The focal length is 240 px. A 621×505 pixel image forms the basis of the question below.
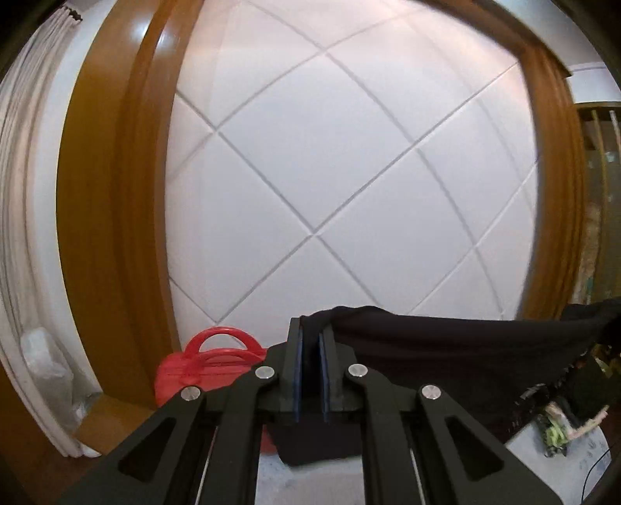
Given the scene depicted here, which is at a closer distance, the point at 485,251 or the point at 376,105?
the point at 376,105

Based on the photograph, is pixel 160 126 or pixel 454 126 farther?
pixel 454 126

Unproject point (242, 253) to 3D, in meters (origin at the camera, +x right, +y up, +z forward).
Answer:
(-0.200, -0.002, 0.689)

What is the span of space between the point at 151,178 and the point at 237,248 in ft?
1.082

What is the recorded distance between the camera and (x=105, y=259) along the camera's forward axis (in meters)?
0.557

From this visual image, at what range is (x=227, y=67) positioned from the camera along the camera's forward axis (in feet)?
1.835

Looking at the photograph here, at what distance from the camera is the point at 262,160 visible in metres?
0.636

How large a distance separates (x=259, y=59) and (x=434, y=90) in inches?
23.47

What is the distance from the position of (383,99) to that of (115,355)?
4.280ft

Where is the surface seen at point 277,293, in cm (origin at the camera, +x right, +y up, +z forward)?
(-10.1, -12.5, 72.5)

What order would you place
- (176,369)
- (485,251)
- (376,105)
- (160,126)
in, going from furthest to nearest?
1. (485,251)
2. (376,105)
3. (160,126)
4. (176,369)

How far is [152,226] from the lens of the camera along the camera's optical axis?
22.15 inches

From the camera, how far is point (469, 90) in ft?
2.047

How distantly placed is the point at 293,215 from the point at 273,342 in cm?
42.5

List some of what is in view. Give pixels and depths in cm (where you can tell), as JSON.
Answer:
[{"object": "red bag", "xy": [205, 373]}, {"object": "white curtain", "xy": [18, 194]}, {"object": "white quilted headboard", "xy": [349, 175], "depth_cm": 66.6}, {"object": "black garment", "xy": [447, 350]}]

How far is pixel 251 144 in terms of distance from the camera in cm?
62.4

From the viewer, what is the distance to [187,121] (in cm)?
58.6

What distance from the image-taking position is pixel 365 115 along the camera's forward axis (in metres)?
0.630
